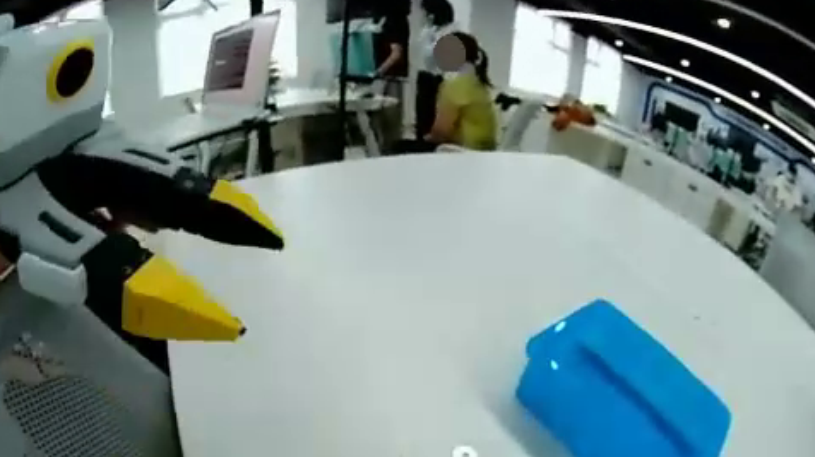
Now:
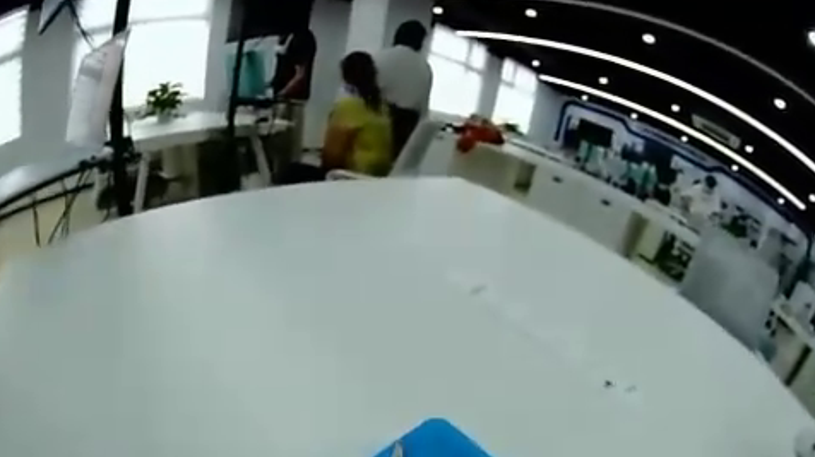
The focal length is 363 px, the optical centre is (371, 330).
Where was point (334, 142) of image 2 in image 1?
[445, 118]
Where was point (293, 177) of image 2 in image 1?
[405, 149]
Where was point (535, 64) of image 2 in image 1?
[618, 43]
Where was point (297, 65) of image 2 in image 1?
[392, 44]
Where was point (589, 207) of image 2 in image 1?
[678, 192]
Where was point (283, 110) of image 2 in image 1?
[383, 87]
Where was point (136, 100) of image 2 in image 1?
hidden
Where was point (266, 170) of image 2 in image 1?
[374, 143]
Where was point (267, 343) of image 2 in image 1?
[463, 262]
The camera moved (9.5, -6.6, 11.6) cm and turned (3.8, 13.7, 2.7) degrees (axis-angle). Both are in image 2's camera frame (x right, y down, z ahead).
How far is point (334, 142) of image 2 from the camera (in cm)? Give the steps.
In image 1: (445, 118)
Lens distortion: too large to triangulate
Estimated depth ≈ 156.1 cm
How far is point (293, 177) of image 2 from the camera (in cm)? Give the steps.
In image 1: (405, 149)
Lens distortion: too large to triangulate
Estimated depth ≈ 173.8 cm
